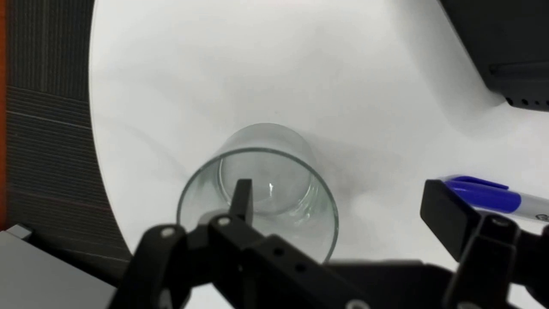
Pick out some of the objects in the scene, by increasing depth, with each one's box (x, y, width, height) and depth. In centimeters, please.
- black plastic object: [439, 0, 110, 111], 18.3 cm
- blue marker: [444, 176, 105, 45], 23.1 cm

